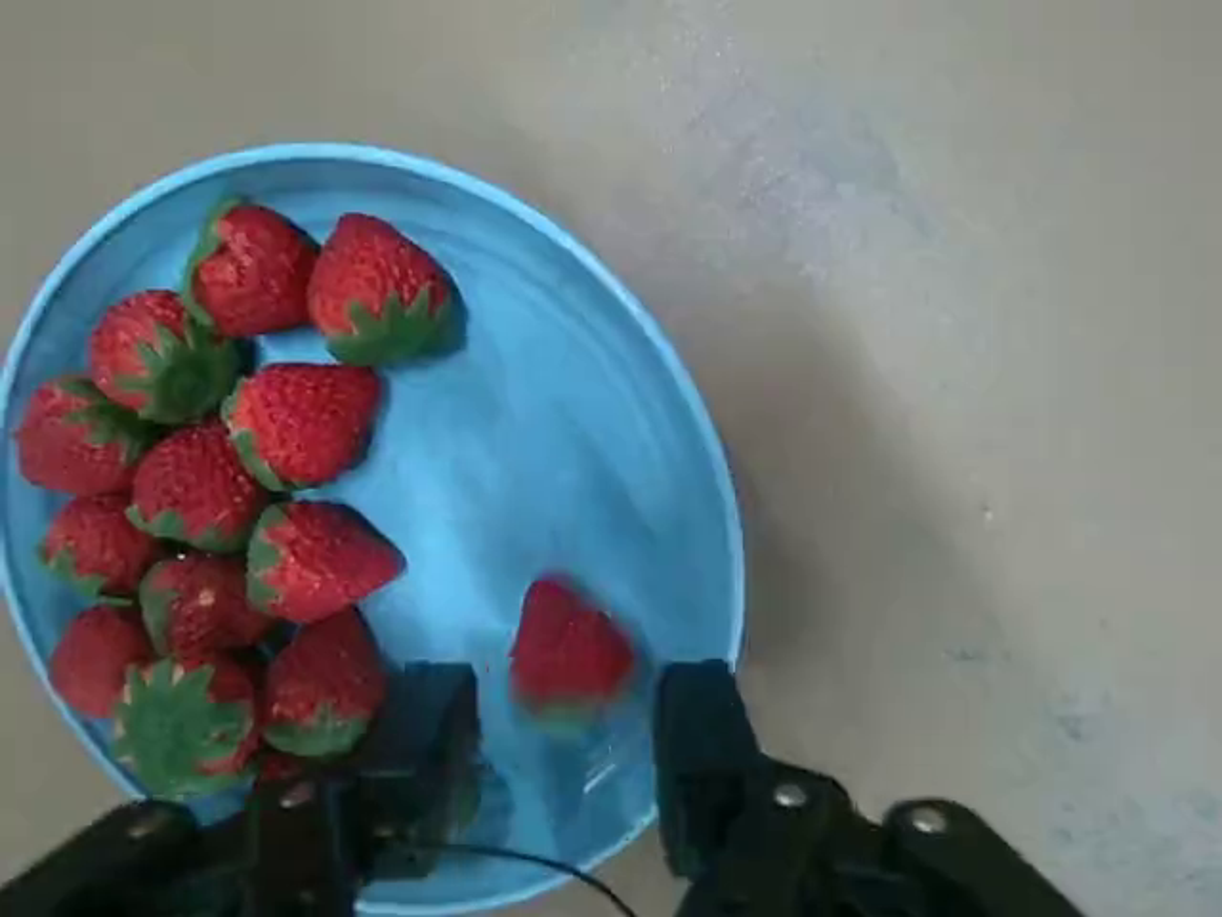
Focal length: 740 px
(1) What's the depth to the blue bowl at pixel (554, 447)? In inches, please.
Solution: 7.4 in
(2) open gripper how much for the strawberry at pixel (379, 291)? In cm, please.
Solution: 3.0 cm
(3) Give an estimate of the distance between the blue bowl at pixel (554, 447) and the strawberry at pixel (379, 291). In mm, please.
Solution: 56 mm
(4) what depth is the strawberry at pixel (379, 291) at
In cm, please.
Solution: 16.0 cm
